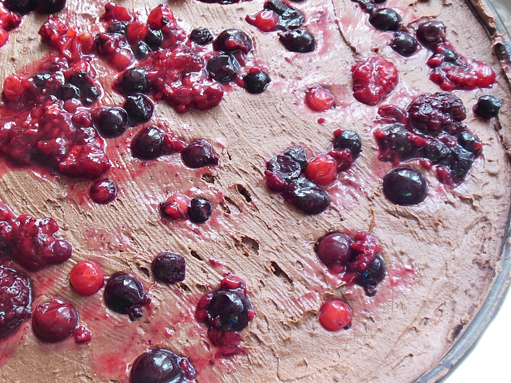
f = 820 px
### Range to the crushed raspberry cluster @ (x=430, y=136) (inches)? Roughly is fine. Return JSON.
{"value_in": 11}

### I'm wondering whether the red berry @ (x=374, y=80) is less wide than 0.28 in. Return JSON.
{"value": false}

